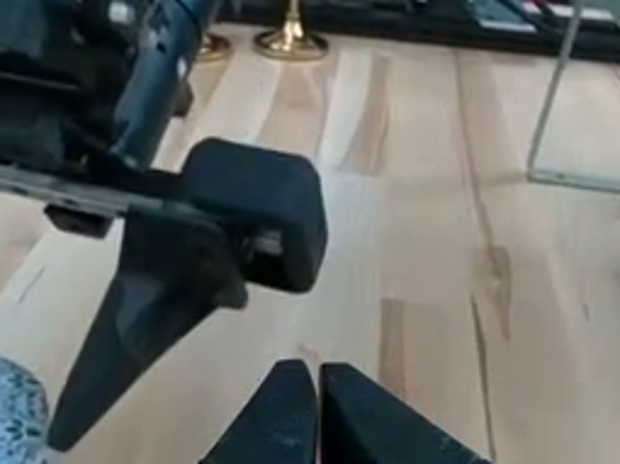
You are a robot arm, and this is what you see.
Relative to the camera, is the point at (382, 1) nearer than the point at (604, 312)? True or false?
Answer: false
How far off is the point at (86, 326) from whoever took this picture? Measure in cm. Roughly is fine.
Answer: 34 cm
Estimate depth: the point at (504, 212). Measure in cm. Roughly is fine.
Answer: 47 cm
